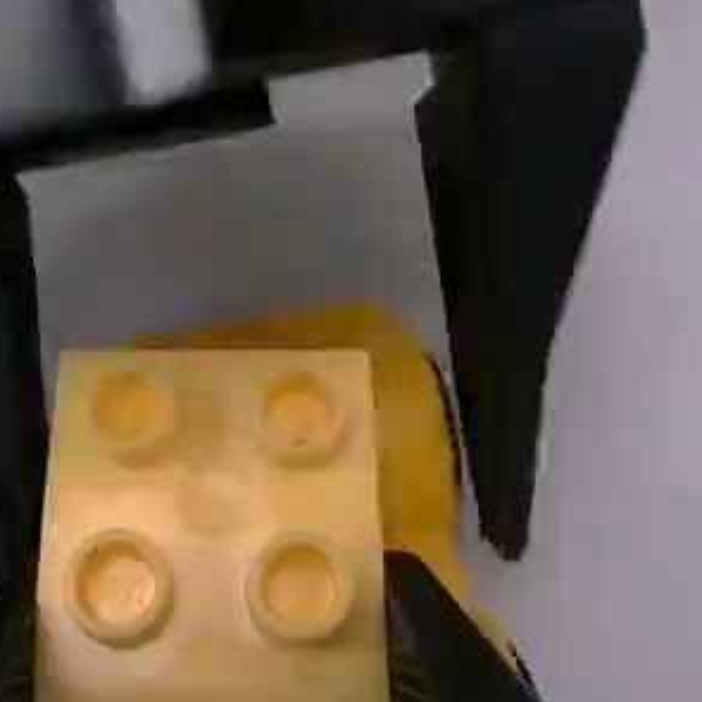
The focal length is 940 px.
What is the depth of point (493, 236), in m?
0.119
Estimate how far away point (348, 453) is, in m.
0.092
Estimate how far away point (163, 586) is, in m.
0.084
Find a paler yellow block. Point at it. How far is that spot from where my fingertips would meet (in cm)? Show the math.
Where the fingertips would meet: pixel (221, 610), depth ≈ 9.5 cm
Paler yellow block: pixel (208, 691), depth ≈ 8.3 cm
Ahead = object depth − fingertip depth = 8.3 − 9.5 = -1.2 cm
Right of the fingertips ≈ -0.1 cm
Down from the fingertips ≈ 0.3 cm
Distance = √(ahead² + right² + down²) = √((-1.2)² + (-0.1)² + 0.3²) = 1.2 cm
